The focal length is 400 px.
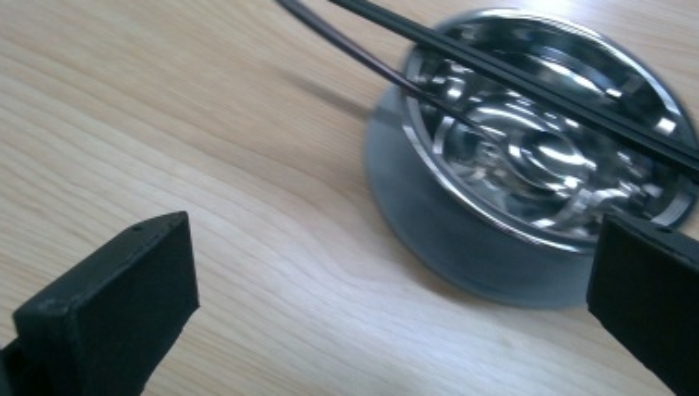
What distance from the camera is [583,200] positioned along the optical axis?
0.199 m

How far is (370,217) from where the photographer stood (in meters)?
0.198

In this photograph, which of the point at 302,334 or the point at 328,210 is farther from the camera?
the point at 328,210

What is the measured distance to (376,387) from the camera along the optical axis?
16.1cm

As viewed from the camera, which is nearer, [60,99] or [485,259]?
[485,259]

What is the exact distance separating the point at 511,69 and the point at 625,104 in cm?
7.6

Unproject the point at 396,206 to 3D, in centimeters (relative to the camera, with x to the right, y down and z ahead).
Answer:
(2.3, 0.4, 19.8)

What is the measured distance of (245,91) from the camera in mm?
230

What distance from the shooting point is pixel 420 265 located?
0.188m

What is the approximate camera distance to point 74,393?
55 mm

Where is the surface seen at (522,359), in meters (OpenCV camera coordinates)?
(0.074, 0.070, 0.171)

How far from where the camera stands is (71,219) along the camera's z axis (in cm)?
18.4

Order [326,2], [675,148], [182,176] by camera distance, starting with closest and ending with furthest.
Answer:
1. [675,148]
2. [182,176]
3. [326,2]

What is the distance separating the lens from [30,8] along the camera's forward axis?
0.247 metres

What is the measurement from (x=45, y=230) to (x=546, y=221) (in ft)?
0.769

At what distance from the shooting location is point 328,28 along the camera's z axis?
145 mm

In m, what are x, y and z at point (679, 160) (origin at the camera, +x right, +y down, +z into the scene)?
(0.131, -0.015, 0.157)

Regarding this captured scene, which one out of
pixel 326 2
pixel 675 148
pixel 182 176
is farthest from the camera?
pixel 326 2

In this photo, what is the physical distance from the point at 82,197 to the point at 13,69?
9.8cm

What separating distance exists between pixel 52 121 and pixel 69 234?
0.069m

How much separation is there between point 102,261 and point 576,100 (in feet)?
0.571

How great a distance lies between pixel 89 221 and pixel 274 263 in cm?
8.7

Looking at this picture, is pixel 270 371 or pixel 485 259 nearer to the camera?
pixel 270 371
